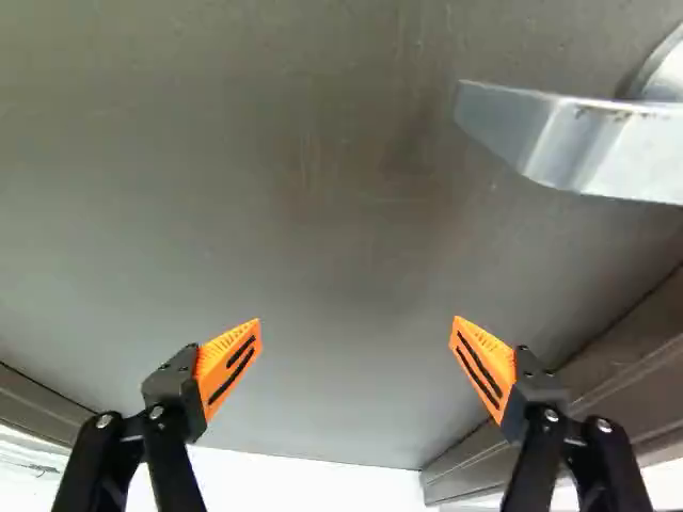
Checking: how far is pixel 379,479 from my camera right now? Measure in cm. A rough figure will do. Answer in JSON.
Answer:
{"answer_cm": 78}
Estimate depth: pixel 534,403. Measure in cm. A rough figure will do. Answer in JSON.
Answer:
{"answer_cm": 11}
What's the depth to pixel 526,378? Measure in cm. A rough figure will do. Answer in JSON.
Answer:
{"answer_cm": 12}
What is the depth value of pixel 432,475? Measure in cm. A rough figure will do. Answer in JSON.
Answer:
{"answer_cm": 67}
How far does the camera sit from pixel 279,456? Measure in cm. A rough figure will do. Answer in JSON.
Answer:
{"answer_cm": 81}
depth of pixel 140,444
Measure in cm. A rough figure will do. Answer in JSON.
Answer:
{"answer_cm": 10}
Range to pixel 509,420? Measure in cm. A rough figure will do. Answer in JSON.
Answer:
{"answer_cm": 12}
